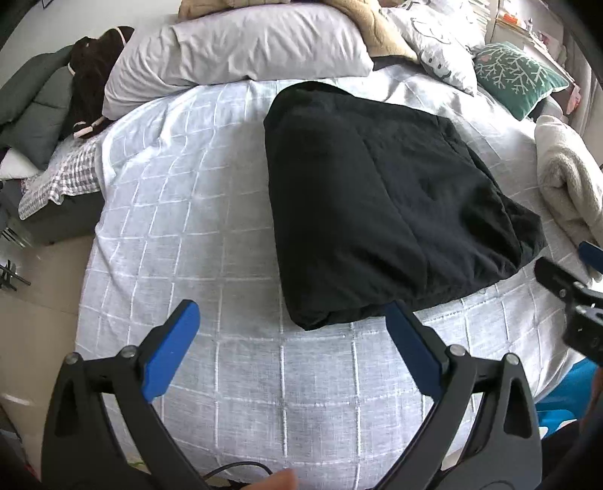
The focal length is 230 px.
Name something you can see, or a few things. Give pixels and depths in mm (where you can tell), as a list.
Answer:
- black garment [377,196]
- pale grey checked bedspread [180,225]: 317 mm

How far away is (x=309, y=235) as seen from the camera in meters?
0.192

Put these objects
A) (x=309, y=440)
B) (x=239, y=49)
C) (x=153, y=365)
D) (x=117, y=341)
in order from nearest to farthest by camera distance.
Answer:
(x=153, y=365) < (x=309, y=440) < (x=117, y=341) < (x=239, y=49)

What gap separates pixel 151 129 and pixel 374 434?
69.3 centimetres

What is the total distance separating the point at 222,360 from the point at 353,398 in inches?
5.56

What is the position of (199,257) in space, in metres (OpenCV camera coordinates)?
(-0.123, 0.020, 0.286)

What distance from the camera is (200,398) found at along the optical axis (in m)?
0.195

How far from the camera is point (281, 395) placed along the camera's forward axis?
19.5 centimetres

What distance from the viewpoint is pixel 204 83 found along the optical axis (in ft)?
1.587

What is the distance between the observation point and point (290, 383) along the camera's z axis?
20.1 centimetres

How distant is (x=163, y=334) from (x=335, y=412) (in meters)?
0.189

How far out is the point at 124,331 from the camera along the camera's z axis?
0.781ft

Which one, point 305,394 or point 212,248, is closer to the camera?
point 305,394

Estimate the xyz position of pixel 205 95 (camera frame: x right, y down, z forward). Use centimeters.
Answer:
(-22.1, -36.4, 46.5)

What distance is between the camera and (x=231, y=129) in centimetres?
42.7

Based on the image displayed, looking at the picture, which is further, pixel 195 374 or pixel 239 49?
pixel 239 49

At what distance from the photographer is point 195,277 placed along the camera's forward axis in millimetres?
272

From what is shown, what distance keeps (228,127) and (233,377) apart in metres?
0.445
